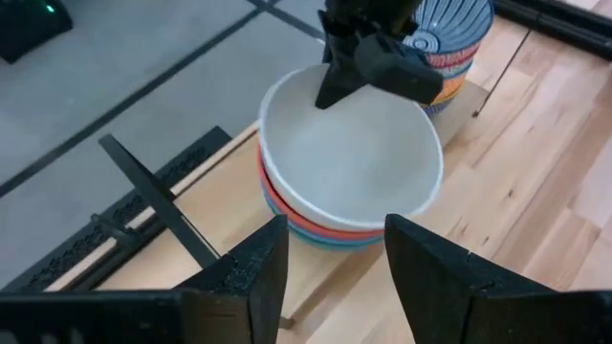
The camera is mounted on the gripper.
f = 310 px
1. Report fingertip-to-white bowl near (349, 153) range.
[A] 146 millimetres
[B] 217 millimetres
[B] 217 millimetres
